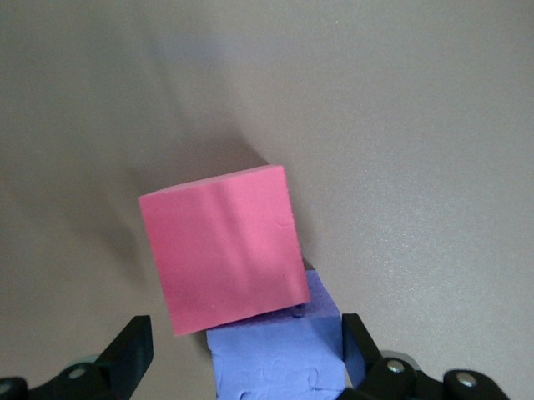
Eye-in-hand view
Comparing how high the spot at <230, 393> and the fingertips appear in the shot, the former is lower.
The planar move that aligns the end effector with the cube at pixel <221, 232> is 0.9cm to the left and 5.0cm up.
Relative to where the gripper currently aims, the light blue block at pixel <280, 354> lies 1.6cm to the right and 0.5cm down.
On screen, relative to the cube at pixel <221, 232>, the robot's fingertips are lower.
